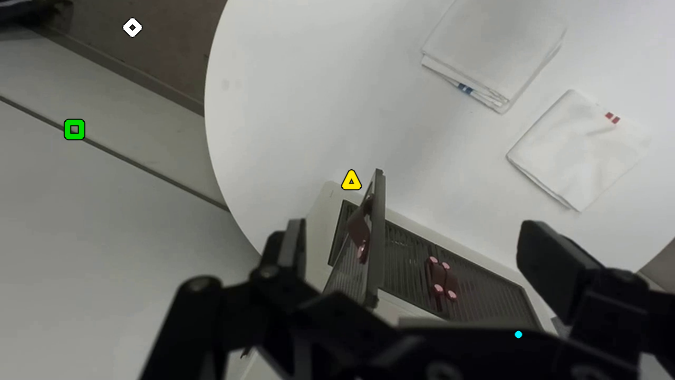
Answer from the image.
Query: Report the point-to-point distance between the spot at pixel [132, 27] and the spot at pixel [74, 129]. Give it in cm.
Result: 60.6
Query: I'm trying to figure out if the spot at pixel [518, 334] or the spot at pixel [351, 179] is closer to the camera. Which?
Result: spot at pixel [518, 334]
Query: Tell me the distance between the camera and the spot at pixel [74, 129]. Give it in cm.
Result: 106.1
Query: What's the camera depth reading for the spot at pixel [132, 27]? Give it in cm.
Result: 146.5
